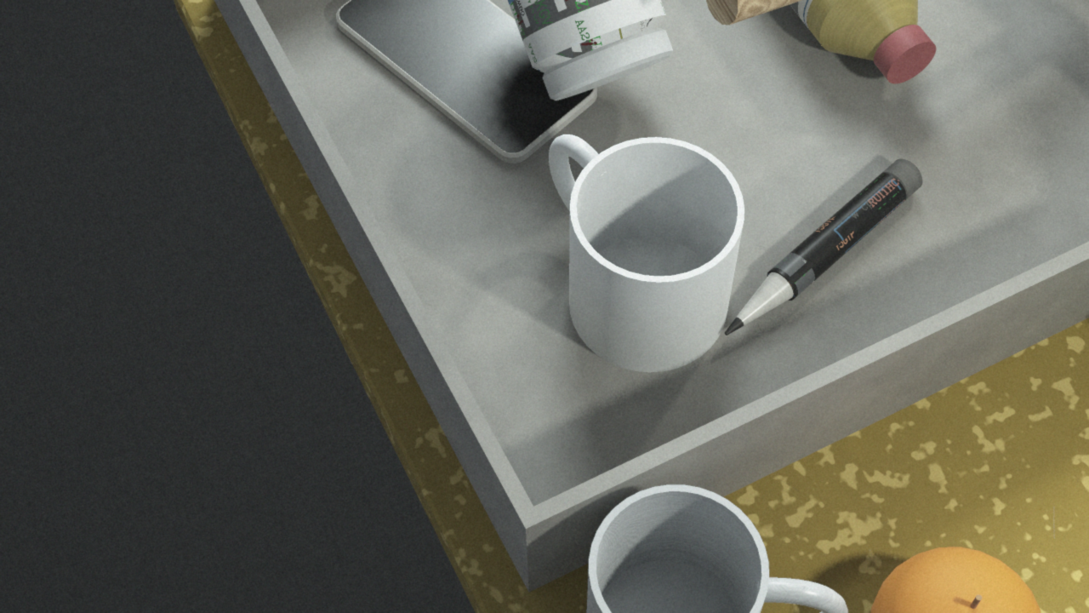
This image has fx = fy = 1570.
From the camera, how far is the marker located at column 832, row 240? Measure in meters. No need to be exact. 0.78
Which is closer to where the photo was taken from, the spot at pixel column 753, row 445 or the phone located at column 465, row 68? spot at pixel column 753, row 445
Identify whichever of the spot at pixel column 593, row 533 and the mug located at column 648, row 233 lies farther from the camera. mug located at column 648, row 233
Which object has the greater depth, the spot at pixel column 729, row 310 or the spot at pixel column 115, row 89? spot at pixel column 115, row 89
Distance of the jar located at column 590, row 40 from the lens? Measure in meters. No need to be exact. 0.78
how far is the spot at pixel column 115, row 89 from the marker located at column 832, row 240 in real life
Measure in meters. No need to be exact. 1.43
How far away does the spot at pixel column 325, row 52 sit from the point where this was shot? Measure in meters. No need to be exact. 0.87
